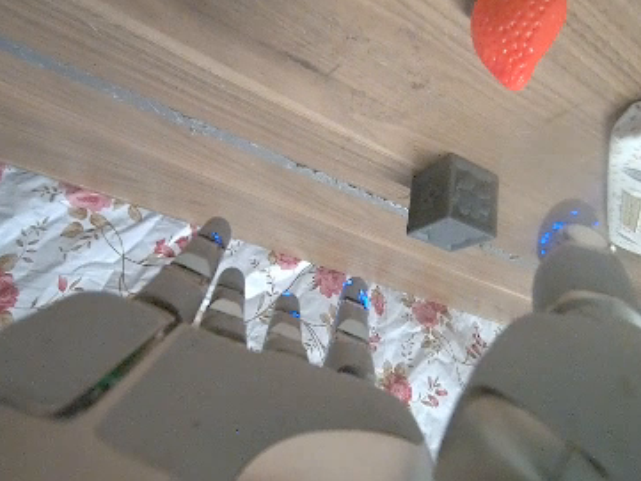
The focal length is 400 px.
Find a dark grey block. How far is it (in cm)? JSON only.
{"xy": [453, 201], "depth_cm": 31.1}
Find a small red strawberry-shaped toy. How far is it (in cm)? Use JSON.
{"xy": [519, 23], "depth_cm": 16.8}
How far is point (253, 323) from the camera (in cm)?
59.7
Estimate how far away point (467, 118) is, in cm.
27.7
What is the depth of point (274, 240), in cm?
57.7
